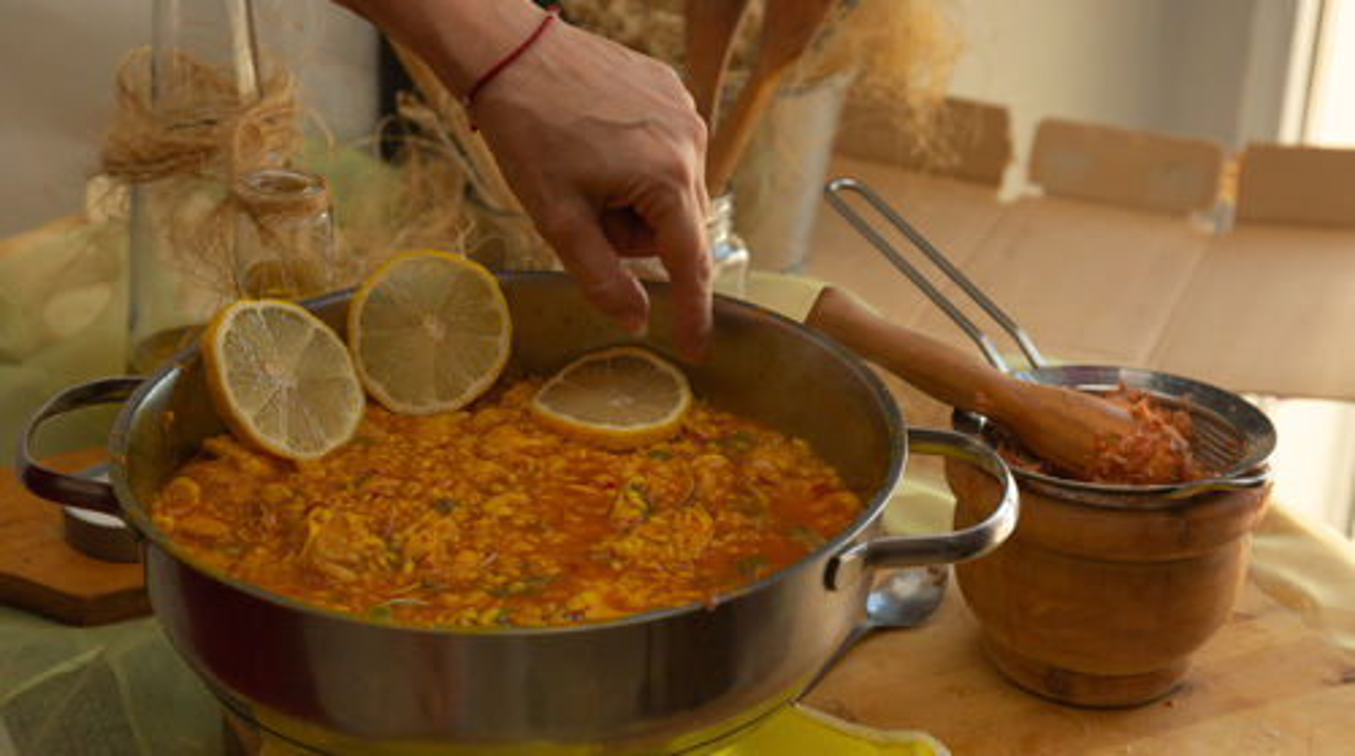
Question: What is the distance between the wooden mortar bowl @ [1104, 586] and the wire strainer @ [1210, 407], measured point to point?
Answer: approximately 97 mm

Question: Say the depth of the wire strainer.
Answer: approximately 950 mm

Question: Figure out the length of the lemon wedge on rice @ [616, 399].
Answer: approximately 70 mm

